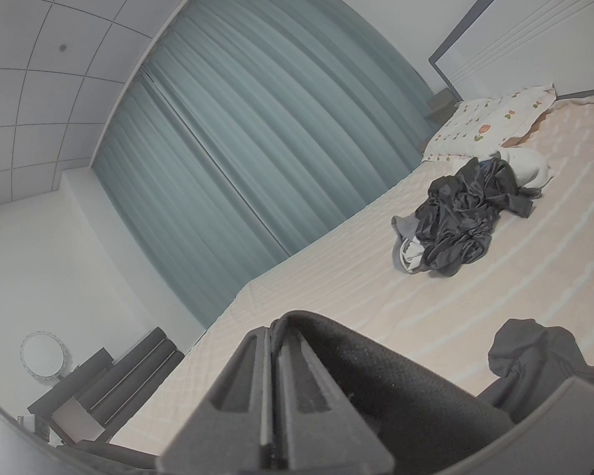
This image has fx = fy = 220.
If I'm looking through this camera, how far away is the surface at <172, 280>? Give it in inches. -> Around 96.6 inches.
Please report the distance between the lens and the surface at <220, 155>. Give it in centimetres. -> Close to 174.5 centimetres.
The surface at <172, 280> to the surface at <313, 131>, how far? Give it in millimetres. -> That's roughly 2374 millimetres.
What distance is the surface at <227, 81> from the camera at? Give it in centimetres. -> The depth is 149.3 centimetres.
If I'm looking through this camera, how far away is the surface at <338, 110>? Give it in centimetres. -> About 144.7 centimetres from the camera.
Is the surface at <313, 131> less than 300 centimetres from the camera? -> Yes
